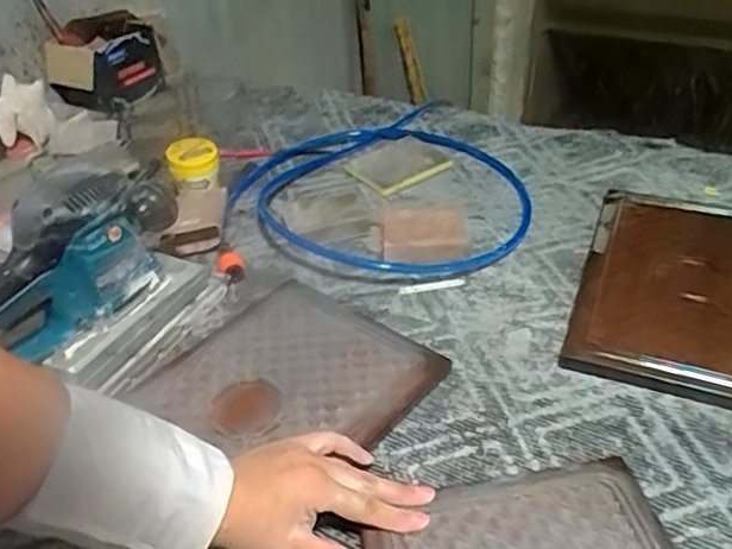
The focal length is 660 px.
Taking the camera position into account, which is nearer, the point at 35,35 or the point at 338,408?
the point at 338,408

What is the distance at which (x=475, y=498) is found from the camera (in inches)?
19.69

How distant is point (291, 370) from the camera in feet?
2.025

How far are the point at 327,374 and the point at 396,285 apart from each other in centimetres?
16.9

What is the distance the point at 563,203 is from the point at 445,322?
283mm

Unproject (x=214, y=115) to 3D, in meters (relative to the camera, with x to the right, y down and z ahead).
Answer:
(-0.268, -0.280, 1.163)

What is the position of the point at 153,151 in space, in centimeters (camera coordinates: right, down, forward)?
(-34.4, -20.0, 106.5)

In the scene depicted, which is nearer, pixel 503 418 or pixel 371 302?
pixel 503 418

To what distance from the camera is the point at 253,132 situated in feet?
3.596

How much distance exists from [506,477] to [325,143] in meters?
0.652

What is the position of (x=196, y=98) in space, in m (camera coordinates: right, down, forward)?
(-0.312, -0.325, 1.211)

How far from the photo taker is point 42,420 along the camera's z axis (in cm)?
37.0

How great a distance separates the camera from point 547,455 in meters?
0.551

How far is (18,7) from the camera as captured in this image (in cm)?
111.9

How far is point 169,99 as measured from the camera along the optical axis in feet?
4.030

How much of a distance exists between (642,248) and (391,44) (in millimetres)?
1677

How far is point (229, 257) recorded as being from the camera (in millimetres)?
781

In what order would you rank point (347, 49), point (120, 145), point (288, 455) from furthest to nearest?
point (347, 49)
point (120, 145)
point (288, 455)

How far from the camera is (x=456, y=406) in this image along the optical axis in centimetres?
59.7

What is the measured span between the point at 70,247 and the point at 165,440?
0.219 m

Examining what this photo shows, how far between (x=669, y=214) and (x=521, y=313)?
0.264 m

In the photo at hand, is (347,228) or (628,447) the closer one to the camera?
(628,447)

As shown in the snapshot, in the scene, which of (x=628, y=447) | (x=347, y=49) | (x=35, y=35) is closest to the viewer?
(x=628, y=447)
